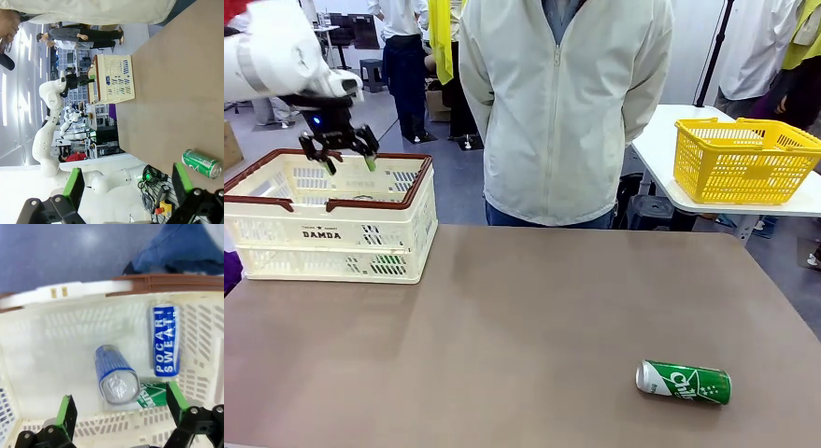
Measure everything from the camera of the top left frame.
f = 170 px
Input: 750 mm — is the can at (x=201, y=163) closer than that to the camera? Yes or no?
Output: Yes.
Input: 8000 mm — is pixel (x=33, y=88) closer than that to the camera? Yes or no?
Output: Yes.
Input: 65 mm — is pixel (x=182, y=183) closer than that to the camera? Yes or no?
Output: No.
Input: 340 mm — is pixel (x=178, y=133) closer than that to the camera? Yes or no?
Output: No.
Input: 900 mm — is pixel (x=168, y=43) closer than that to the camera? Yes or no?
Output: Yes.
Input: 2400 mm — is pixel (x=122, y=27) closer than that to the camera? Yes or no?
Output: No.
